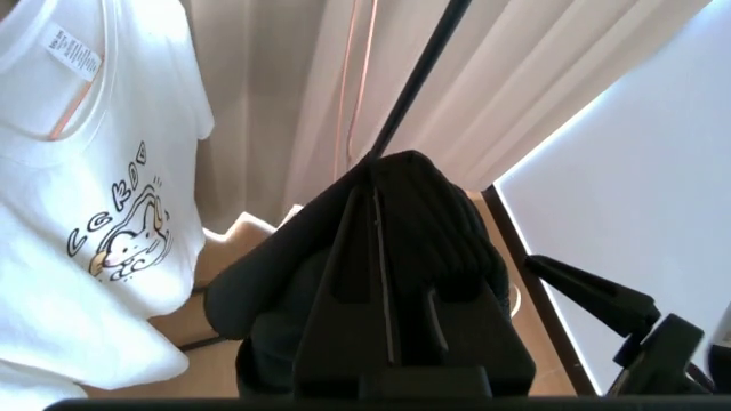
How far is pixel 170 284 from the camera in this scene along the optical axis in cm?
74.0

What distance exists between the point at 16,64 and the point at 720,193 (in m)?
1.37

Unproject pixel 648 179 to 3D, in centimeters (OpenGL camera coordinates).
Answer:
(84.8, 7.8, -108.5)

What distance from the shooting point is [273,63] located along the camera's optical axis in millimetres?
705

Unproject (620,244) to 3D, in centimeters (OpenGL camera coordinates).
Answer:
(81.5, -12.4, -115.5)

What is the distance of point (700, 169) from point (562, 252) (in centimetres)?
48.4

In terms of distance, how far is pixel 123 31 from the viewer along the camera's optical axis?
0.40 meters

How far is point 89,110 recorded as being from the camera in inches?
13.88

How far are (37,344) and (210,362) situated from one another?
2.826 feet

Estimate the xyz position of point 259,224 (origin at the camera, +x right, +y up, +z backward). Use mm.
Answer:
(-371, -65, -1312)

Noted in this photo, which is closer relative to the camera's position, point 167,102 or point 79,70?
point 79,70

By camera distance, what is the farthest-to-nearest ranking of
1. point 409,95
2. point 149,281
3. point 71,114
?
point 149,281
point 409,95
point 71,114

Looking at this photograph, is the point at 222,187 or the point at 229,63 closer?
the point at 229,63

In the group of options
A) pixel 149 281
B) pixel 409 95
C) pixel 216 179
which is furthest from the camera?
pixel 216 179

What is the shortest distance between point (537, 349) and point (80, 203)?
5.039 feet

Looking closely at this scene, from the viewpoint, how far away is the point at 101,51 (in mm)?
359

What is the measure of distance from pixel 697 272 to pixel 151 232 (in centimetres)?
132.3

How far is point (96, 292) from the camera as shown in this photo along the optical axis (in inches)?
15.05

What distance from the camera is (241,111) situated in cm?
79.8

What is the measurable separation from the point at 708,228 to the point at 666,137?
10.73 inches

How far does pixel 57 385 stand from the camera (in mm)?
361

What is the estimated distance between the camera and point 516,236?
1516mm

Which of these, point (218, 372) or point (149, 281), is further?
point (218, 372)
